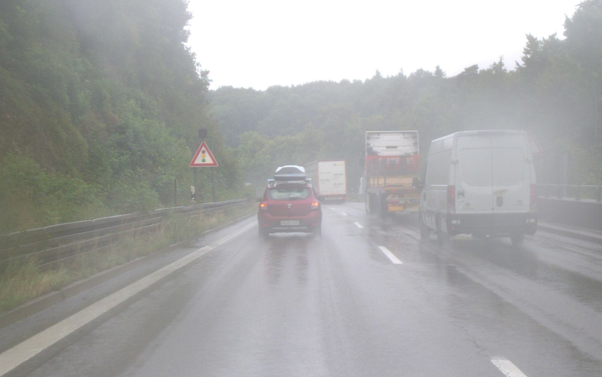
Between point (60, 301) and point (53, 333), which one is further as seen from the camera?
point (60, 301)

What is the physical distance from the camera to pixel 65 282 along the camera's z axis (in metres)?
15.5

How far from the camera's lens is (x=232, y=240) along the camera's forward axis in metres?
49.3

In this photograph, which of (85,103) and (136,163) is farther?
(136,163)

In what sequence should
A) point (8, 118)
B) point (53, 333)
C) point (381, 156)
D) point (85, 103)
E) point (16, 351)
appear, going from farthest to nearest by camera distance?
1. point (381, 156)
2. point (85, 103)
3. point (8, 118)
4. point (53, 333)
5. point (16, 351)

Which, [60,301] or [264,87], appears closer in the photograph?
[60,301]

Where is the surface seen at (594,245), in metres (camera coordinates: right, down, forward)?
(12.13, 2.34, 49.76)

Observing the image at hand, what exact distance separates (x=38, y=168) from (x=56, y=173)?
2.88 metres

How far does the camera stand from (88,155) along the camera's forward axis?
45.4 meters

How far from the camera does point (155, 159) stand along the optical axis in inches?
1936

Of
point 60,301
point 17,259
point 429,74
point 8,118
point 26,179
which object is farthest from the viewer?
point 429,74

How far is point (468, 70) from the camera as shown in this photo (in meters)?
50.6

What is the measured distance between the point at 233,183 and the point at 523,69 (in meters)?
12.9

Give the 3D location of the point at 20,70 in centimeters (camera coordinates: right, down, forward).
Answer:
(-1006, -420, 4319)

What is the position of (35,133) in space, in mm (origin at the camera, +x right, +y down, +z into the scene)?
(-9327, -1909, 42291)

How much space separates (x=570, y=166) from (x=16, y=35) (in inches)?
906

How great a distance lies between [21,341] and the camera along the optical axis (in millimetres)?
11102

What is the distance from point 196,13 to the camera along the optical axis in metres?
48.9

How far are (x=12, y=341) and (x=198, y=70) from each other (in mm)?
38534

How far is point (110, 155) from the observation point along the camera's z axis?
4861cm

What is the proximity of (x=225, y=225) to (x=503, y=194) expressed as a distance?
25205 millimetres

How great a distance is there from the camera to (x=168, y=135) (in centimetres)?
4896

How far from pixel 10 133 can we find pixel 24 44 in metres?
5.55
